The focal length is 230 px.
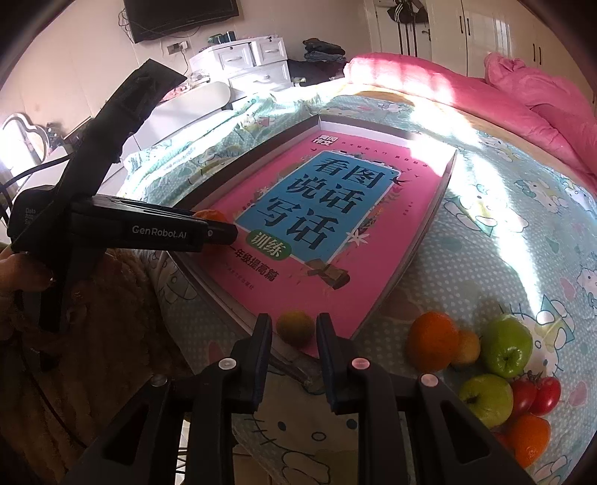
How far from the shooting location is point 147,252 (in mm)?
247

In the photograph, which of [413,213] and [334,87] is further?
[334,87]

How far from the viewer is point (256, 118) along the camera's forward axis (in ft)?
1.392

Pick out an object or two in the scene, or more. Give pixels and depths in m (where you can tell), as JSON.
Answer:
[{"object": "wall television", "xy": [179, 14]}, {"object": "brown plush toy", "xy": [123, 335]}, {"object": "small yellow-brown fruit", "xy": [295, 327], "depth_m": 0.133}]

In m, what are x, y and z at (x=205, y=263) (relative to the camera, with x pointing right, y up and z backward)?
(-0.085, -0.002, -0.203)

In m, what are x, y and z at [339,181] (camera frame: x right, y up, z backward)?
(0.048, 0.088, -0.239)

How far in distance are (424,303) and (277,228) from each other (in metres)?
0.142

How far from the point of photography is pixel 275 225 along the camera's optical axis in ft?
0.700

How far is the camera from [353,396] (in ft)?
0.214

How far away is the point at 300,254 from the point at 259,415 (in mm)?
129

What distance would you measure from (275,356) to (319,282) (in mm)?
65

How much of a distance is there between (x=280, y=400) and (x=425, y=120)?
0.517m

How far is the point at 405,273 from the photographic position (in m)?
0.166

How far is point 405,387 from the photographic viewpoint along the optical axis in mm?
66

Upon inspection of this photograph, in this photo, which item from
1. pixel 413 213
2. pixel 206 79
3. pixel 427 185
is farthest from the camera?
pixel 206 79

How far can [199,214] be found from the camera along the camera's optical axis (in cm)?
19.3

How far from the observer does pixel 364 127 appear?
0.281 m

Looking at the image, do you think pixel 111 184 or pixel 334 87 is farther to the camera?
pixel 111 184
